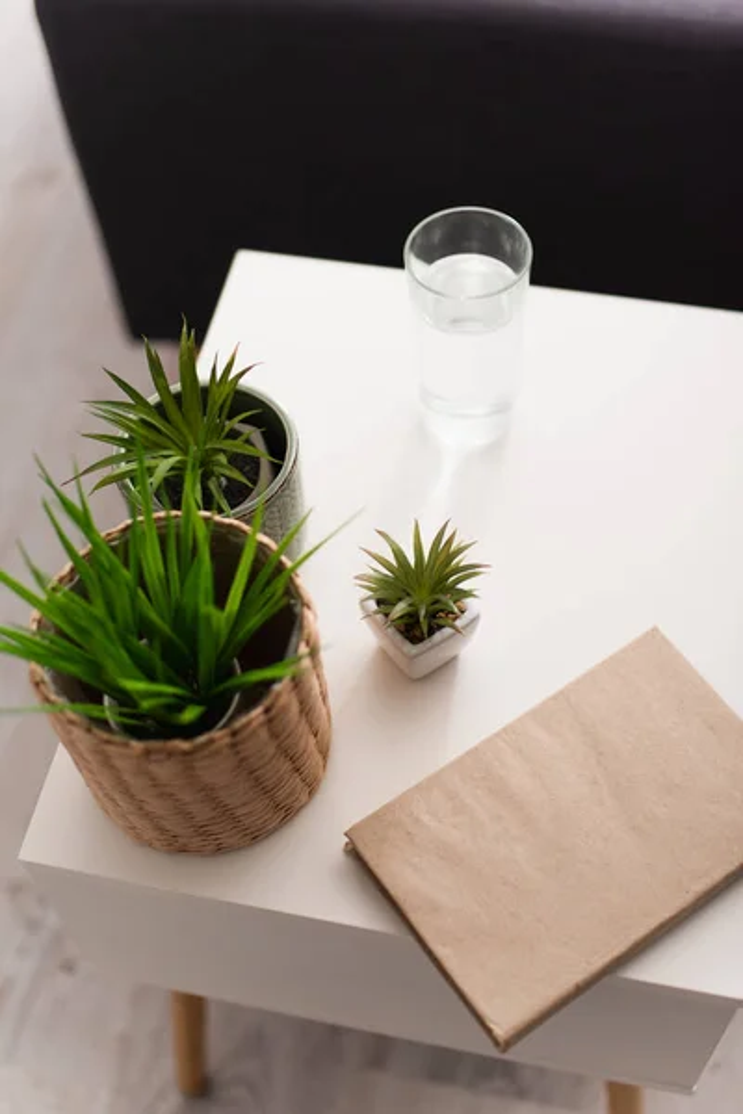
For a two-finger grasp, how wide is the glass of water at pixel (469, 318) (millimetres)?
65

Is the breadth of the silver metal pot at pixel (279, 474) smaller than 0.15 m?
yes

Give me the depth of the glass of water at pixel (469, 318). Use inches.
47.8

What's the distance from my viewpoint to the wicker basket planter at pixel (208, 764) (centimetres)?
97.2

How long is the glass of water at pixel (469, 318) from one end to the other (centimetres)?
14.4

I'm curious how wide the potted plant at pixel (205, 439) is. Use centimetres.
12.3

